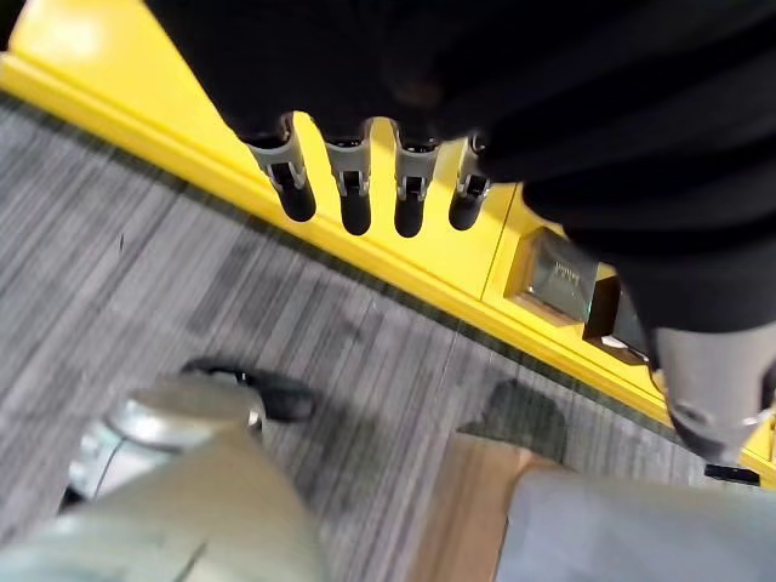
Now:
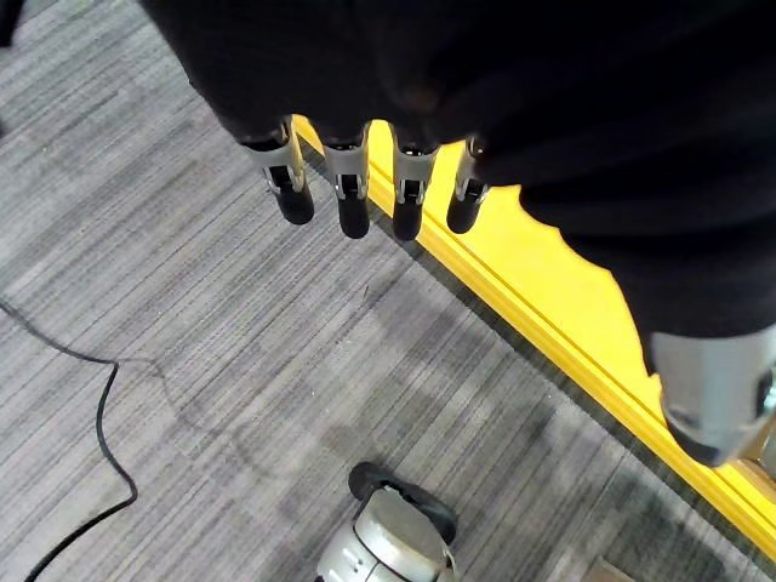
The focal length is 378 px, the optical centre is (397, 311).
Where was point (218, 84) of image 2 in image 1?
on the gripper
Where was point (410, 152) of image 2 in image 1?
on the gripper
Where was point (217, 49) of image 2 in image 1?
on the gripper
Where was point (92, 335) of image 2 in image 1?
out of view
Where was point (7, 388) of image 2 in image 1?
out of view
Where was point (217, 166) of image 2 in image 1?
out of view
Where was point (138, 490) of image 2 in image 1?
out of view
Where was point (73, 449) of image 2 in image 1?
out of view
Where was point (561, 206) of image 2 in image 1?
on the gripper
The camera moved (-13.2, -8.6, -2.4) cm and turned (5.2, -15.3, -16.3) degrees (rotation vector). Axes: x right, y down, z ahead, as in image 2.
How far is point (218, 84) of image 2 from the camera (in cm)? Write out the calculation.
In image 1: it moves with the camera, so can't triangulate
Depth by eye ~ 7.3 cm
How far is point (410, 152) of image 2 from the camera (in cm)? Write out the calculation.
In image 1: it moves with the camera, so can't triangulate
Depth by eye ~ 14.0 cm
